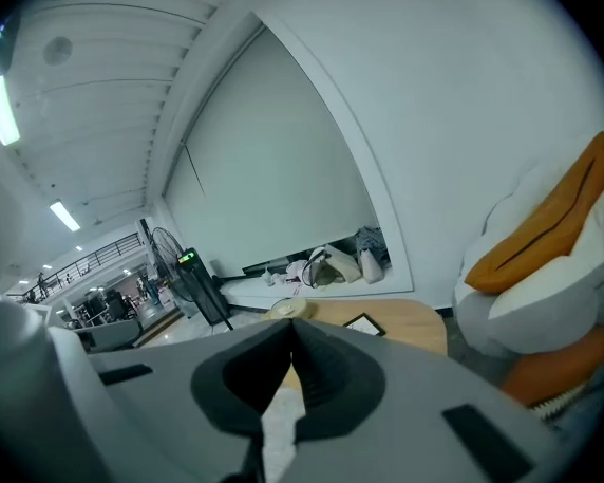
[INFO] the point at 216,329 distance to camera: 1.9 m
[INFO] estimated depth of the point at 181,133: 1.5 m
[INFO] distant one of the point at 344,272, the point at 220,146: the point at 220,146
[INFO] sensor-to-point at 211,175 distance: 1.6 m
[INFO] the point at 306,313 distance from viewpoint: 0.8 m
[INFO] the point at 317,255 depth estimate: 1.2 m
